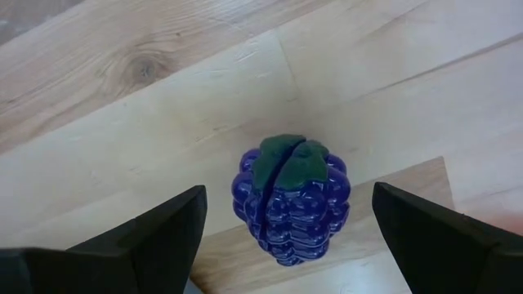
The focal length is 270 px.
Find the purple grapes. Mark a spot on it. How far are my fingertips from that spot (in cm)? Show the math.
Where the fingertips would meet: at (288, 196), depth ≈ 11.0 cm
Purple grapes: at (291, 198), depth ≈ 9.6 cm
Ahead = object depth - fingertip depth = 9.6 - 11.0 = -1.4 cm
Right of the fingertips ≈ 0.0 cm
Down from the fingertips ≈ -0.1 cm
Straight-line distance = √(ahead² + right² + down²) = √((-1.4)² + 0.0² + (-0.1)²) = 1.4 cm
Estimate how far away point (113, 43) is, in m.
0.12
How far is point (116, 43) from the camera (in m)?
0.12
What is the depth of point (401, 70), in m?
0.12
